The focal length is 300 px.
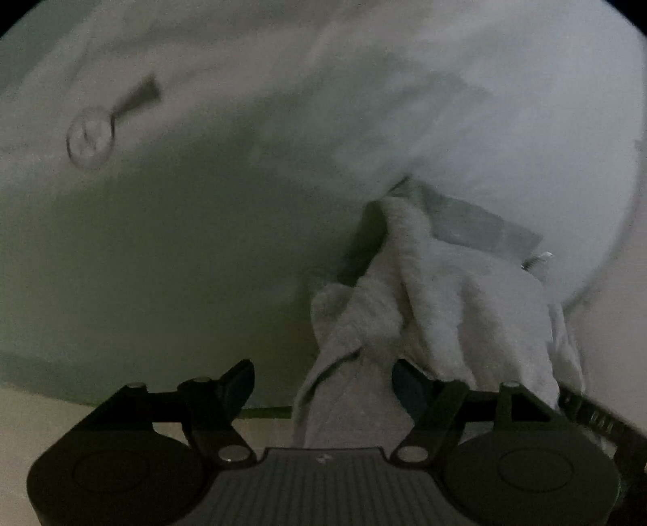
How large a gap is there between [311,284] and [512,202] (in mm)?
151

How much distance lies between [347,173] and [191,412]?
0.423ft

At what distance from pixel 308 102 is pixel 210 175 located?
0.059 m

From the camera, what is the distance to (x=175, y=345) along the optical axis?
0.700 ft

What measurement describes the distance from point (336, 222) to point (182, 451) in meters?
0.139

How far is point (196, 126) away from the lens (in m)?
0.116

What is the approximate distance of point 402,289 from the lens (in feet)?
0.494

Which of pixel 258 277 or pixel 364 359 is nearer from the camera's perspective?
pixel 364 359

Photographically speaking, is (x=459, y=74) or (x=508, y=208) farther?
(x=508, y=208)

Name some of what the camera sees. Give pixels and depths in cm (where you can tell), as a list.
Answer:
- grey neck band (473, 221)
- pale grey-white garment (448, 290): 14.9 cm
- round printed logo (91, 136)
- fabric (409, 324)

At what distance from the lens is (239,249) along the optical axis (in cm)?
16.8

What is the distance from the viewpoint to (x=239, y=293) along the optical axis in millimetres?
190

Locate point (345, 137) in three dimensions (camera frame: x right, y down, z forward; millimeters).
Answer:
(9, -72, 135)

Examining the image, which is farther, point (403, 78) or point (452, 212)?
point (452, 212)

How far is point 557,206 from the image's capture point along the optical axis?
0.613ft

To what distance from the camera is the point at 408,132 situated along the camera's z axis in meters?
0.138

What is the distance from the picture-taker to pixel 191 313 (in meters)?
0.195

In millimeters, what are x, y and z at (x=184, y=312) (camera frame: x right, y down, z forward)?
(-98, 18, 194)
